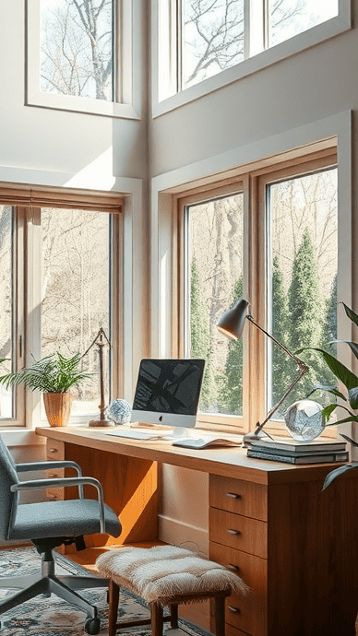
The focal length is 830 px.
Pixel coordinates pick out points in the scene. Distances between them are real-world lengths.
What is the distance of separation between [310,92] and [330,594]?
212 cm

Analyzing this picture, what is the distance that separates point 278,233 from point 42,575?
6.54 ft

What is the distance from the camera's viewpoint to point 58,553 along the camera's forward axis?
4.44 m

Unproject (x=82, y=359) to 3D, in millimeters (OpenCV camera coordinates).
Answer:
(-595, 259, 5096)

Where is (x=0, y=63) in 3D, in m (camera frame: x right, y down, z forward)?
(-1.02, -1.45, 4.69)

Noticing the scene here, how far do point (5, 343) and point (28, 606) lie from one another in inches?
69.4

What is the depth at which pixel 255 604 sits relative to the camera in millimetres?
3036

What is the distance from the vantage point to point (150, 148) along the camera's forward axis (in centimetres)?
518

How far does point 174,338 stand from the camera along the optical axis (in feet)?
16.6

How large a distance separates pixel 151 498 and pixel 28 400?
0.93 meters

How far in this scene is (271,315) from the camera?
4229mm

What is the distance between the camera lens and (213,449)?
3682 mm

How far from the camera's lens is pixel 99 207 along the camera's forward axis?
16.8ft

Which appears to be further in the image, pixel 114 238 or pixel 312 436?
pixel 114 238

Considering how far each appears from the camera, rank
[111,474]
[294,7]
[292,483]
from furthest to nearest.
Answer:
1. [111,474]
2. [294,7]
3. [292,483]

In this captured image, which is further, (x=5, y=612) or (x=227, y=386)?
(x=227, y=386)

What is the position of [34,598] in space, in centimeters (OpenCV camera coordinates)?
(-64, 125, 365)

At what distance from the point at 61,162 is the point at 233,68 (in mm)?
1209

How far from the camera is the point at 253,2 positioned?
4261 mm

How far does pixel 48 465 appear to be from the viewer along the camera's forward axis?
11.6ft

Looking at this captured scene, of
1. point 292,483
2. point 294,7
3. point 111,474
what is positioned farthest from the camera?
point 111,474

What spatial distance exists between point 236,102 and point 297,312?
1.14 meters
